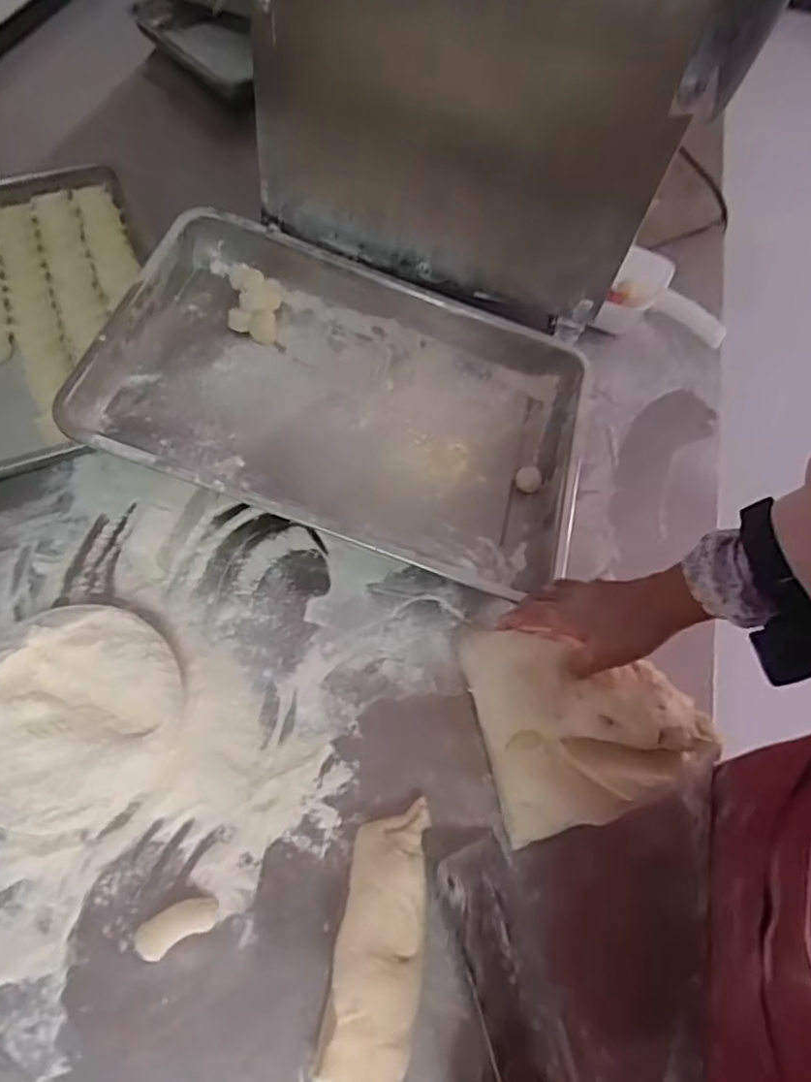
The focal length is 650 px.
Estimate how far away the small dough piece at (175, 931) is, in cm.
47.8
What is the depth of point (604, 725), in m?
0.48
